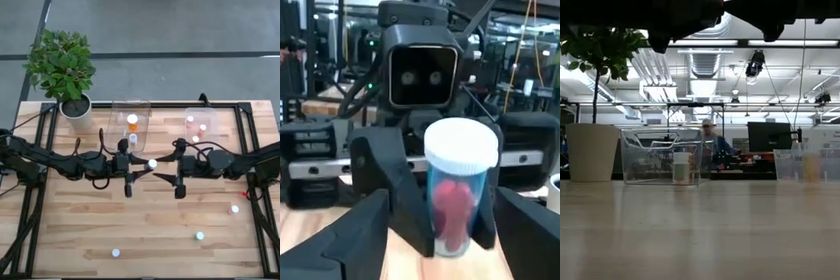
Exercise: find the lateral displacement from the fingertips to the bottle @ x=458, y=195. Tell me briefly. Roughly 4 mm right for the bottle @ x=458, y=195.
